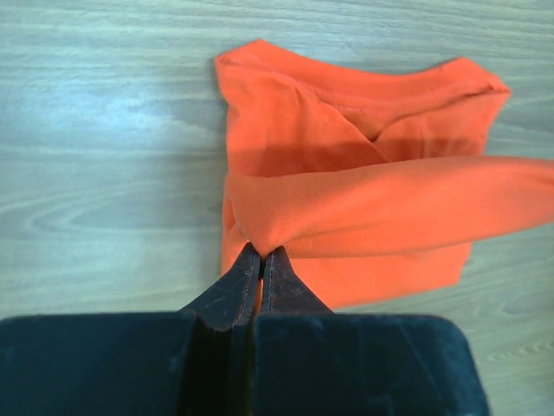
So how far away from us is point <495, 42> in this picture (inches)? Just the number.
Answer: 10.9
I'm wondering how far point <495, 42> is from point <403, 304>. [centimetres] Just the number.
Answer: 24.8
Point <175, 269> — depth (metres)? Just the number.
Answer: 0.265
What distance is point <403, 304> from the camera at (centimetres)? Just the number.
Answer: 33.9
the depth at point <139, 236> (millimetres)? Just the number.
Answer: 250
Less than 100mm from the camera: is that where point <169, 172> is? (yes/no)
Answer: No
